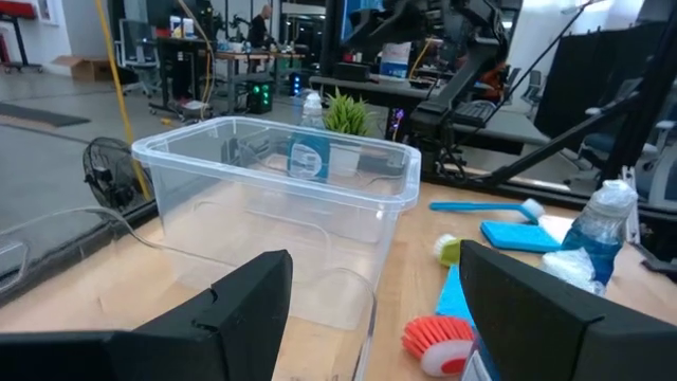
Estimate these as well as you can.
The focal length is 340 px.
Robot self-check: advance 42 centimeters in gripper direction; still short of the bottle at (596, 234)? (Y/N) N
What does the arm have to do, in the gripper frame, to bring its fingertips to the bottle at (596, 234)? 22.1 centimeters to the right, 8.4 centimeters down, 18.2 centimeters forward
